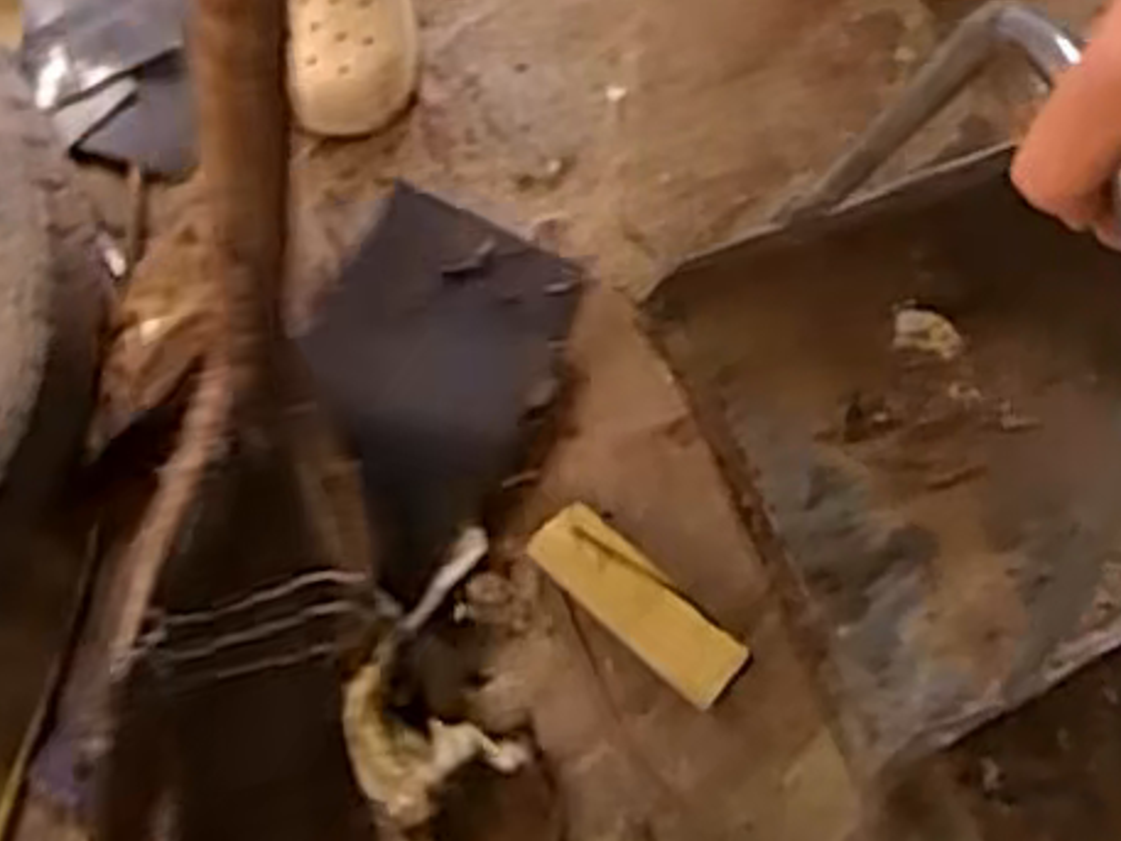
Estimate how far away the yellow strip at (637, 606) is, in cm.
88.0
